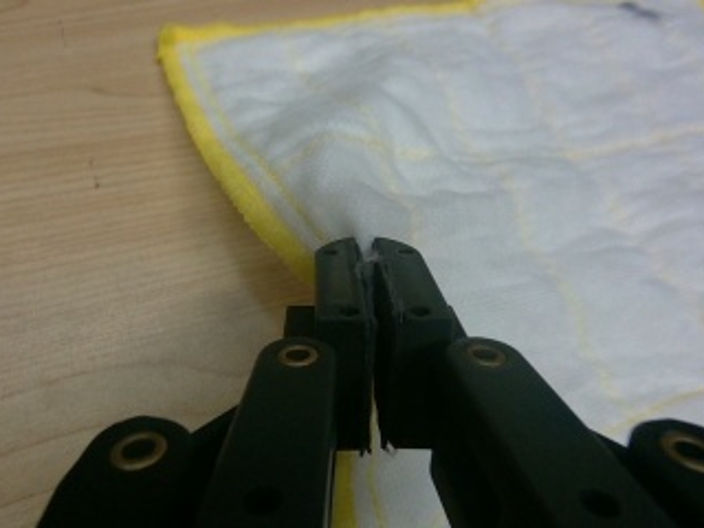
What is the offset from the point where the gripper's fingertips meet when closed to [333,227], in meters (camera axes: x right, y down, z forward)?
(-0.007, -0.012, 0.017)

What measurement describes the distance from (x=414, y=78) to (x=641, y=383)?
131 millimetres

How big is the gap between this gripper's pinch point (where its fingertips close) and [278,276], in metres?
0.033

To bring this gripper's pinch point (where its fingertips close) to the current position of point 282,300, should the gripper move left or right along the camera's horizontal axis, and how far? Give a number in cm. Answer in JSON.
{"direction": "left", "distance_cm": 2.2}

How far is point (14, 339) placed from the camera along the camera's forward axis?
0.117 meters

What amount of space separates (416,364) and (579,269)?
0.356 feet

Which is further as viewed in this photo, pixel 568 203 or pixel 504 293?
pixel 568 203

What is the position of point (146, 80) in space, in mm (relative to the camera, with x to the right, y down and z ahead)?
(-74, -66, 165)

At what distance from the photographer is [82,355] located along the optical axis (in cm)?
11.9

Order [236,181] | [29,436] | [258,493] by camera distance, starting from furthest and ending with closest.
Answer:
[236,181], [29,436], [258,493]

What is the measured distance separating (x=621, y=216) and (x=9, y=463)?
20.2 centimetres

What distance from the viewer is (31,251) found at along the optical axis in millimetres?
128

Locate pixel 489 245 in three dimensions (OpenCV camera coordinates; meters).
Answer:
(0.045, -0.006, 0.162)

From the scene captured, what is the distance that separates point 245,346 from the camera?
12.9 cm

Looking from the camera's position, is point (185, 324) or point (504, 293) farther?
point (504, 293)

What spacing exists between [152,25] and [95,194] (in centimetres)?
8.0

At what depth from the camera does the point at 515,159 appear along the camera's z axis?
0.184 m

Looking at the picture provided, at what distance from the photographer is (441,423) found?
0.252 feet

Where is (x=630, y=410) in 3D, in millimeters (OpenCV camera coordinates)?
(80, 43, 144)

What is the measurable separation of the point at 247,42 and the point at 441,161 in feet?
0.284

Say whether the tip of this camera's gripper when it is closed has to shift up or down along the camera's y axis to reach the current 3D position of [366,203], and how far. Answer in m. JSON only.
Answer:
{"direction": "up", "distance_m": 0.020}

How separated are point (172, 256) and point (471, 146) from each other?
0.376 feet

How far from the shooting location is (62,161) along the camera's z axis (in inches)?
5.64

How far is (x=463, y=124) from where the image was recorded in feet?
0.611

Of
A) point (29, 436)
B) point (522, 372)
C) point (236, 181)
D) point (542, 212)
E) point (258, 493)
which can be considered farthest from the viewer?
point (542, 212)

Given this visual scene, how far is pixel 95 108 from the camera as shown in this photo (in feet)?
0.509
